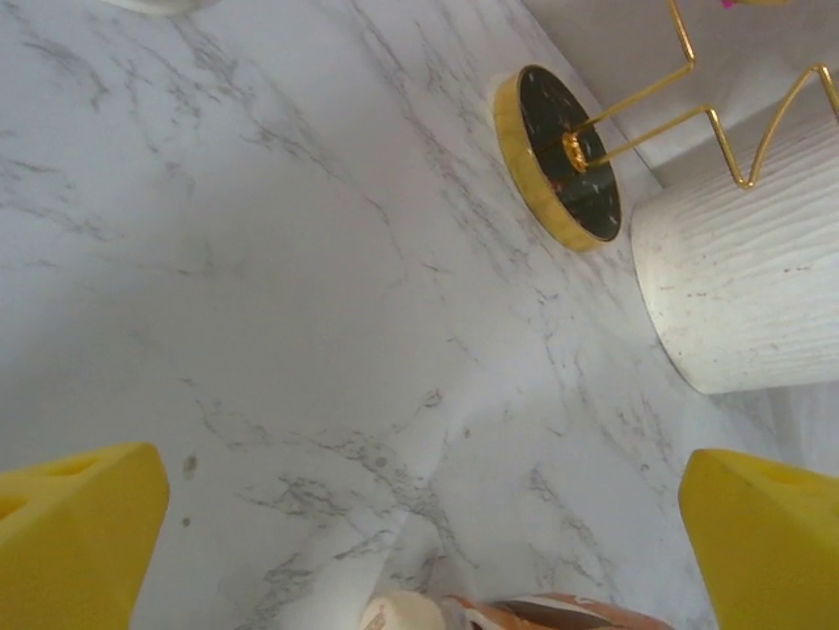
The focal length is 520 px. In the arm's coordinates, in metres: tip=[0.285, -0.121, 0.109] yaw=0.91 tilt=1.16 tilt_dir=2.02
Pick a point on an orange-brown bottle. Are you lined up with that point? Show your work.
Orange-brown bottle: at (397, 610)
Spot straight below the gripper: (197, 502)
Gap right in the image: about 0.067 m
Gap up in the image: about -0.031 m
Image right, in the arm's axes = (cos(yaw), sin(yaw)) = (cos(0.91), sin(0.91)) = (0.614, 0.790)
Image up, in the arm's axes = (-sin(yaw), cos(yaw)) = (-0.790, 0.614)
Move = gap right * image right + gap up * image up = 0.067 * (0.614, 0.790) + (-0.031) * (-0.790, 0.614) = (0.066, 0.034) m
Target = tip + move = (0.285, -0.121) + (0.066, 0.034) = (0.351, -0.087) m
Length of the move = sqrt(0.066^2 + 0.034^2) = 0.074 m
Lined up (within 0.02 m)? 0.074 >= 0.02, so no
